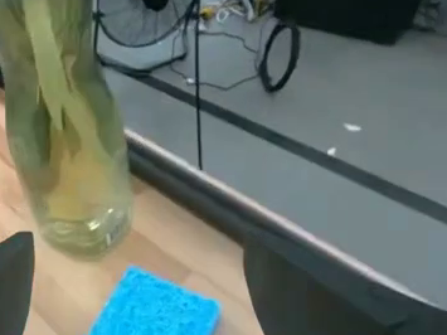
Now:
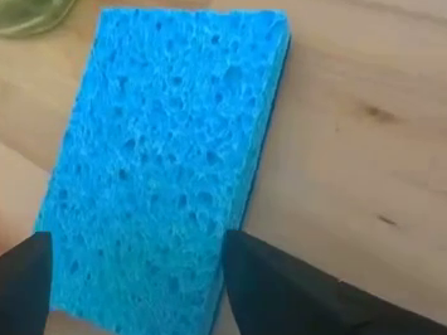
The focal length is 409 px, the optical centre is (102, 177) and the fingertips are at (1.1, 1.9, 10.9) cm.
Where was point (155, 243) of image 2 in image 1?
out of view
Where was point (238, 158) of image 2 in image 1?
out of view
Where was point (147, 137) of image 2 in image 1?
out of view
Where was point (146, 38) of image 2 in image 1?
[150, 290]
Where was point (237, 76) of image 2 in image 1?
[193, 327]
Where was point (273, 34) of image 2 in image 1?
[213, 312]
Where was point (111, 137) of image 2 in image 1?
out of view
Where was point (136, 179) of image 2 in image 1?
out of view
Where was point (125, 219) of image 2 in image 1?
out of view
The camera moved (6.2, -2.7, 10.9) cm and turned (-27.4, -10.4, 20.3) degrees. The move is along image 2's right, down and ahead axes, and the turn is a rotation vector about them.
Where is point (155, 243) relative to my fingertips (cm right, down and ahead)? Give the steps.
Same point in image 1: out of view, so can't triangulate
Depth ≈ 11.8 cm
Right of the camera = (x − centre x) × depth ÷ focal length = (155 − 102) × 11.8 ÷ 409 = 1.5 cm
Down from the camera = (y − centre y) × depth ÷ focal length = (243 − 177) × 11.8 ÷ 409 = 1.9 cm
Offset = (right, down, depth) − fingertips = (1.5, 1.9, 11.8) − (1.1, 1.9, 10.9) = (0.4, 0.0, 0.9) cm
Between the fingers? maybe
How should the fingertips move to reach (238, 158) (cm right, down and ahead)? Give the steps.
Same point in image 1: out of view, so can't triangulate
Depth ≈ 11.3 cm
Right of the camera = (x − centre x) × depth ÷ focal length = (238 − 102) × 11.3 ÷ 409 = 3.8 cm
Down from the camera = (y − centre y) × depth ÷ focal length = (158 − 177) × 11.3 ÷ 409 = -0.5 cm
Offset = (right, down, depth) − fingertips = (3.8, -0.5, 11.3) − (1.1, 1.9, 10.9) = (2.7, -2.4, 0.4) cm
Between the fingers? no
